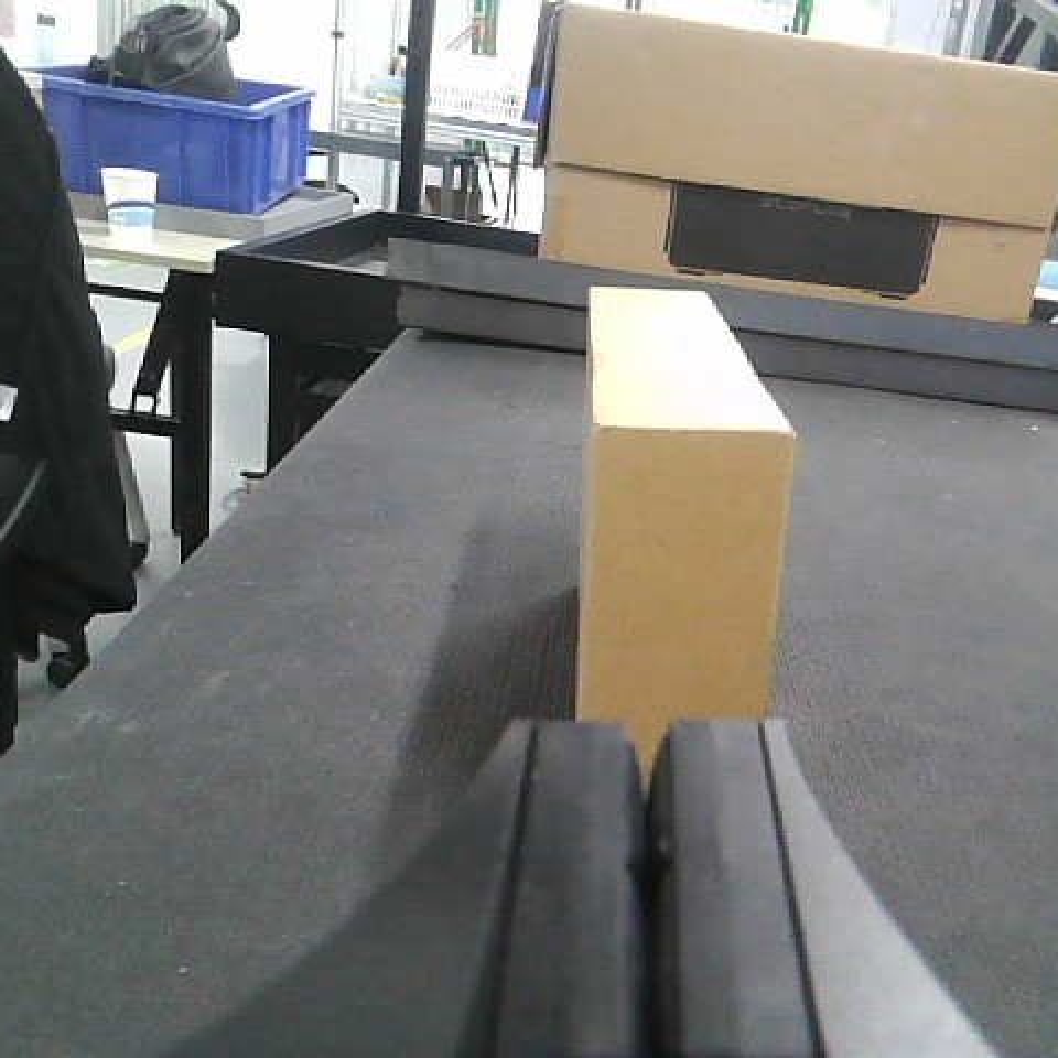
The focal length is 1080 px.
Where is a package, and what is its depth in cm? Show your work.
Position in the image: (684, 516)
Opposite edges: (583, 529), (786, 536)
Apparent span = sqrt((786 - 583)^2 + (536 - 529)^2) = 203 px
True span: about 5.6 cm
Distance = focal length * true span / apparent span = 1080 * 5.6 / 203 = 29.8 cm
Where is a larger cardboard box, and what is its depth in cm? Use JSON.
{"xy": [807, 166], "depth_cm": 97.0}
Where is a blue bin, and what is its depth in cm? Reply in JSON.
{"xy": [168, 139], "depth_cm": 157.5}
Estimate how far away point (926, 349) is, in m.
0.998
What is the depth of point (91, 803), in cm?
34.9
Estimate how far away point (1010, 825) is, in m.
0.394
